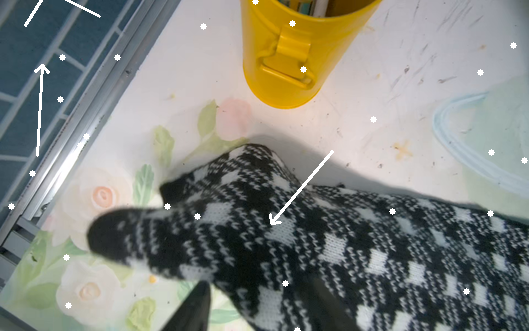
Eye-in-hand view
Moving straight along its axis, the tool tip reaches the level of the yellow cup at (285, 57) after 2.9in.
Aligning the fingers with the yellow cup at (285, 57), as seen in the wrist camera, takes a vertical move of 3.9in up.
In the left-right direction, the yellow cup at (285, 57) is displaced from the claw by 0.7in to the right.
